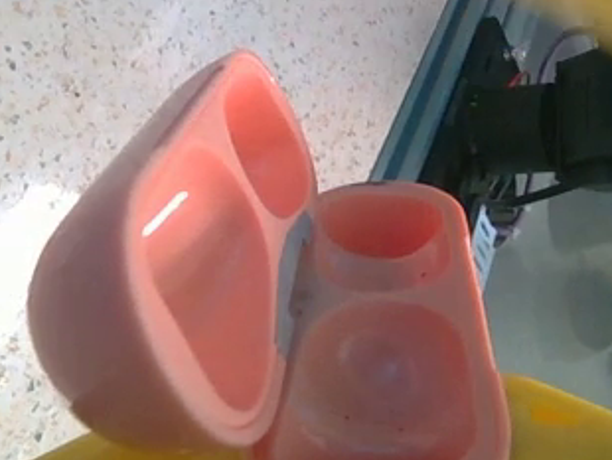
(1) Say the depth of the coral-pink charging case at (x=378, y=453). I need it in centimetres. Use a full sentence.
Solution: The coral-pink charging case at (x=378, y=453) is at a depth of 6.3 centimetres.
(2) Given the point at (x=261, y=226) and the point at (x=275, y=50), return the one farther from the camera. Use a full sentence.
Solution: Between the point at (x=261, y=226) and the point at (x=275, y=50), the more distant from the lens is the point at (x=275, y=50).
(3) How far into the scene is the point at (x=427, y=425), counting from the camera? I need it in centimetres. Use a full sentence.
Solution: Along the camera's viewing axis, the point at (x=427, y=425) is 6.5 centimetres out.
(4) Is the point at (x=567, y=332) further back in the scene than the point at (x=474, y=380)?
Solution: yes
(5) Estimate the distance from the camera to the point at (x=382, y=395). I need it in centimetres. Use a full sentence.
Solution: The camera depth at the point at (x=382, y=395) is 6.8 centimetres.
